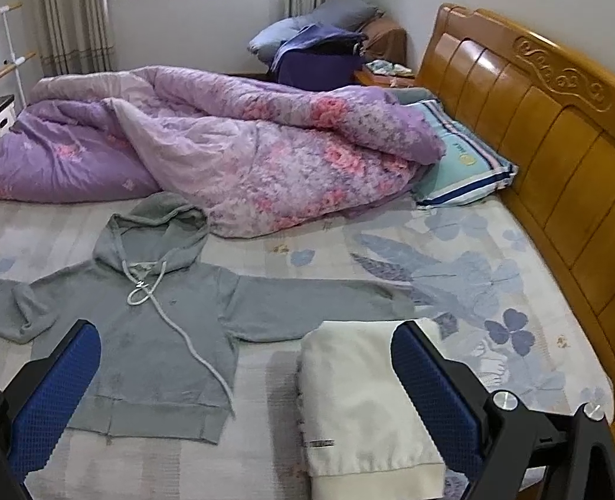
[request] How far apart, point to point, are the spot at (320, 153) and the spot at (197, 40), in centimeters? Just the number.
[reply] 257.0
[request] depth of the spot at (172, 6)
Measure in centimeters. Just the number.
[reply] 252.7
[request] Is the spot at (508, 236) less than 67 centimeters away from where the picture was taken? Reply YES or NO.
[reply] NO
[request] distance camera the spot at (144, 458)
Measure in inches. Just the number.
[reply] 21.0
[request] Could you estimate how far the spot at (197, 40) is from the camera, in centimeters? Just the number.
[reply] 277.5
